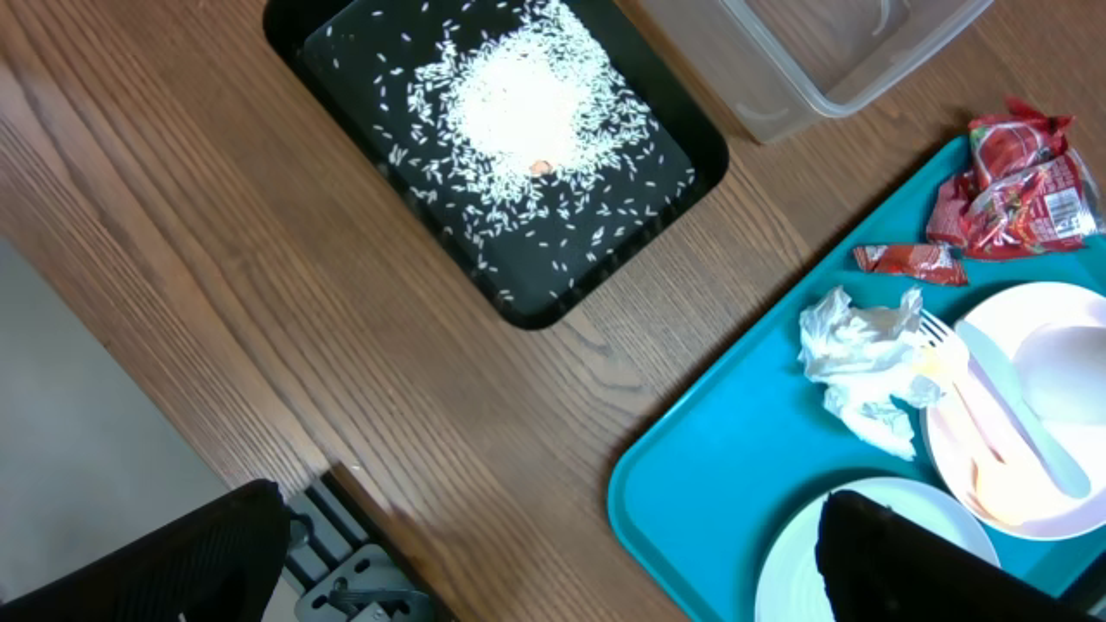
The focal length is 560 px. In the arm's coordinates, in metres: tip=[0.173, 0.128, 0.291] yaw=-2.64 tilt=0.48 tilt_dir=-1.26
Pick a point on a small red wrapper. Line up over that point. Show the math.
Small red wrapper: pixel (923, 261)
Where the gripper would land: (511, 366)
Offset right in the image: about 0.288 m
Offset up in the image: about 0.077 m
Image right, in the arm's axes = (cos(yaw), sin(yaw)) = (cos(-2.64), sin(-2.64)) = (-0.877, -0.481)
Image up, in the arm's axes = (-sin(yaw), cos(yaw)) = (0.481, -0.877)
Move = offset right * image right + offset up * image up = 0.288 * (-0.877, -0.481) + 0.077 * (0.481, -0.877) = (-0.216, -0.206) m
Goal = tip + move = (0.173, 0.128) + (-0.216, -0.206) = (-0.043, -0.078) m
Distance to move = sqrt((-0.216)^2 + (-0.206)^2) = 0.298 m
Already lined up (within 0.02 m)? 0.298 >= 0.02, so no
